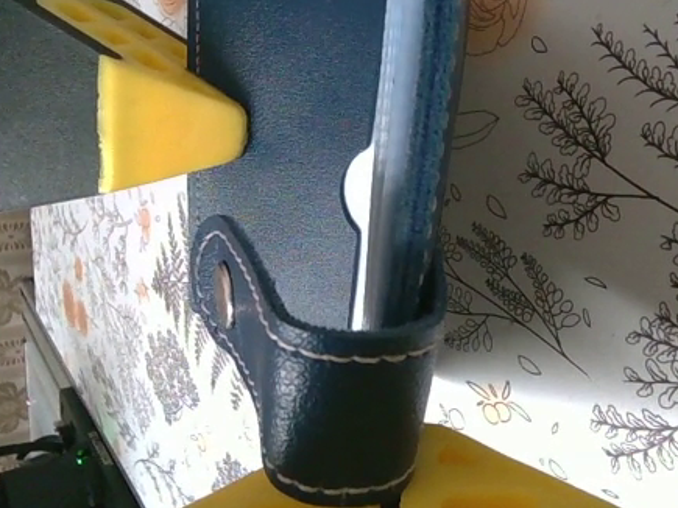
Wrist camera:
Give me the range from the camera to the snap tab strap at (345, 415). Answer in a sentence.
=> The snap tab strap at (345, 415) has a depth from the camera of 0.065 m.
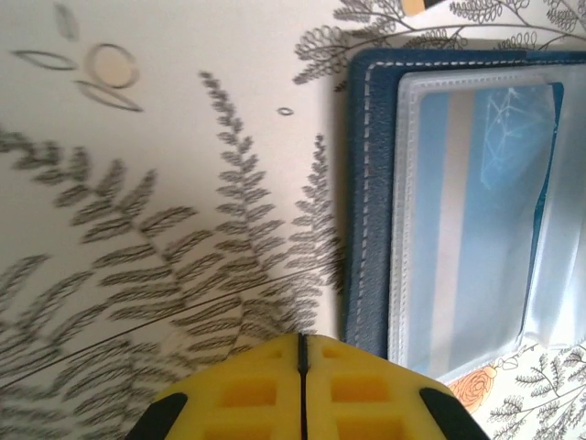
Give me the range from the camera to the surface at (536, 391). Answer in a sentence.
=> The surface at (536, 391) has a depth from the camera of 0.171 m.
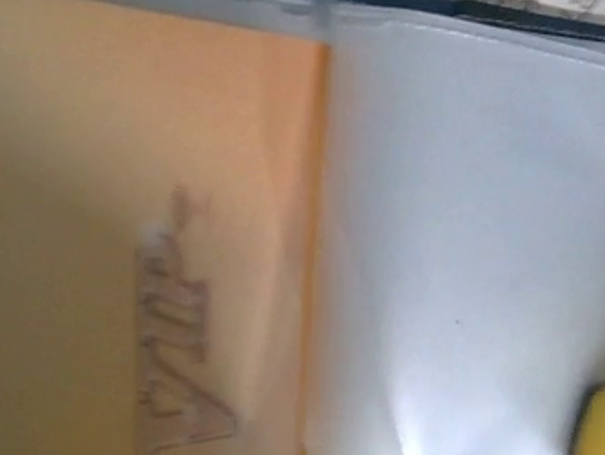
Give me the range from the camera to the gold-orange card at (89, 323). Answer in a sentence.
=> The gold-orange card at (89, 323) has a depth from the camera of 0.080 m.
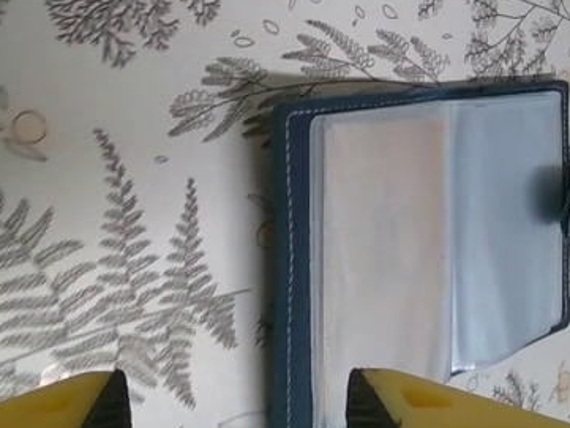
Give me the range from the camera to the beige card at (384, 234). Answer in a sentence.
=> The beige card at (384, 234) has a depth from the camera of 0.190 m.
